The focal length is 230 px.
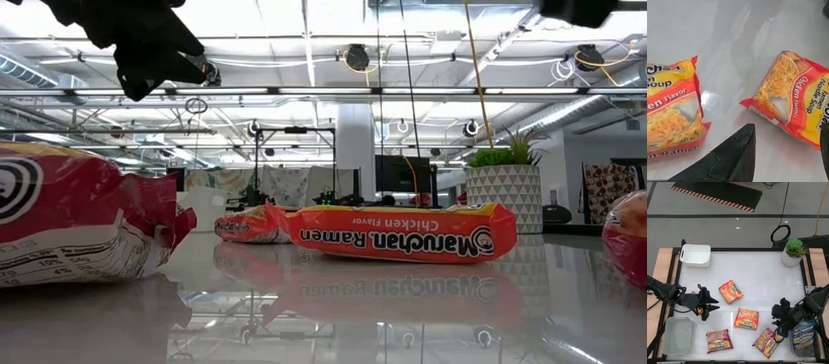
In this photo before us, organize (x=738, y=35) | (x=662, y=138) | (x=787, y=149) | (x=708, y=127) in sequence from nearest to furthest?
(x=662, y=138) < (x=708, y=127) < (x=787, y=149) < (x=738, y=35)

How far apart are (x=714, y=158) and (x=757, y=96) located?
0.21 metres

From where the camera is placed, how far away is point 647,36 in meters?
0.34

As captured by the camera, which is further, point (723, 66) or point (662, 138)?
point (723, 66)

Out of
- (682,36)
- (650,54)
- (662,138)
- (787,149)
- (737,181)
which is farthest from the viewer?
(682,36)

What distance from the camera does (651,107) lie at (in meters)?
0.24

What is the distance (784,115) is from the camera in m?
0.27

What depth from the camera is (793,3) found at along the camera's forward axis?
0.48 metres

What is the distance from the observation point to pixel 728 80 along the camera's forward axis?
32.3 cm

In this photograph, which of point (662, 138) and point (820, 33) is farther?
point (820, 33)

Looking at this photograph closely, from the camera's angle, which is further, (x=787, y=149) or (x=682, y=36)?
(x=682, y=36)

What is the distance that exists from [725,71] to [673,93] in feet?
0.33

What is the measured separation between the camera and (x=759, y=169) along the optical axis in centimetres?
25.8

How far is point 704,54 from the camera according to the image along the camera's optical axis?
0.34 metres

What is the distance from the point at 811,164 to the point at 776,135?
0.187ft

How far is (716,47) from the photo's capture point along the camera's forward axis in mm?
353

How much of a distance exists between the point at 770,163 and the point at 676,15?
26.4 centimetres

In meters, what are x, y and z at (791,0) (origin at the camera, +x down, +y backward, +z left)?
(-0.193, -0.481, -0.114)

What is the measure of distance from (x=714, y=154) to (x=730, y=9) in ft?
1.24

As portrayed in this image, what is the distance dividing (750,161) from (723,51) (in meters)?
0.28

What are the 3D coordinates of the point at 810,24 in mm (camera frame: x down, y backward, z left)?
(-134, -449, -147)

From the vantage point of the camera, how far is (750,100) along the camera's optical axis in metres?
0.28

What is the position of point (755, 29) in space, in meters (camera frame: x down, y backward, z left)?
(-0.107, -0.400, -0.032)
